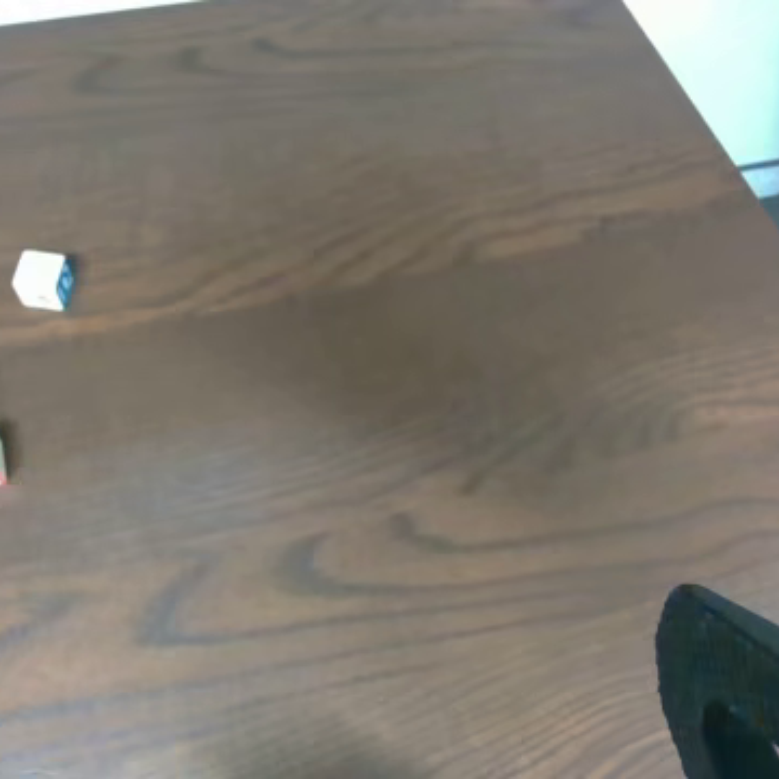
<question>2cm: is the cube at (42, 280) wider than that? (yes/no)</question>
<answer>Yes.</answer>
